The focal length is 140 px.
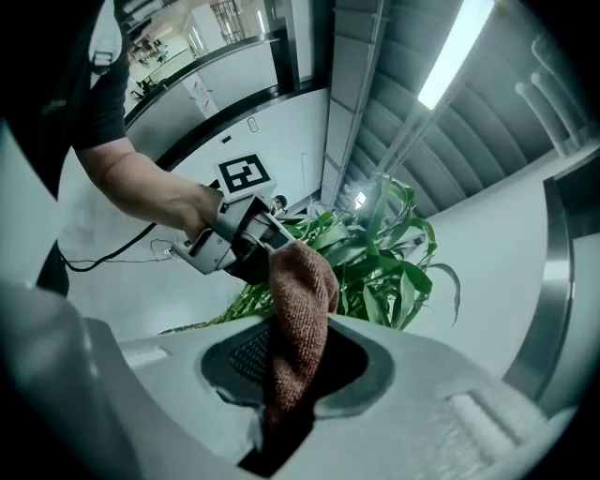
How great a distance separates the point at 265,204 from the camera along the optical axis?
0.152 m

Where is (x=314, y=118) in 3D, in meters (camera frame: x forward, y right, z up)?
(2.177, 0.235, 2.304)

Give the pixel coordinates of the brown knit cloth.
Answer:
[300, 290]

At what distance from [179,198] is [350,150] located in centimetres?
283.4

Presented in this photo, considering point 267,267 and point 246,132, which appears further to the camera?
point 246,132

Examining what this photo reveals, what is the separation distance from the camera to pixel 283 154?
2645mm

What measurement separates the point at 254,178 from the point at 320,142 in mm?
3489

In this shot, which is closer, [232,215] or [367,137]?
[232,215]

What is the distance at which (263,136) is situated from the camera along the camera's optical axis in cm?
202.8

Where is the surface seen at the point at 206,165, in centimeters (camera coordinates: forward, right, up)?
(185.5, -152.9, 120.1)

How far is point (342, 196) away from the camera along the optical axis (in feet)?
11.887

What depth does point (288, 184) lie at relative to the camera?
12.123 feet

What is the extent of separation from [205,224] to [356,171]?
3.306 meters

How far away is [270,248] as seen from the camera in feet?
0.540

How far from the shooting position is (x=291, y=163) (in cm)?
301.5

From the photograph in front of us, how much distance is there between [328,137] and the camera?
232.7 centimetres

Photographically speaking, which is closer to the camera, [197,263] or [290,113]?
[197,263]

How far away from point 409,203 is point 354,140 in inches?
98.76
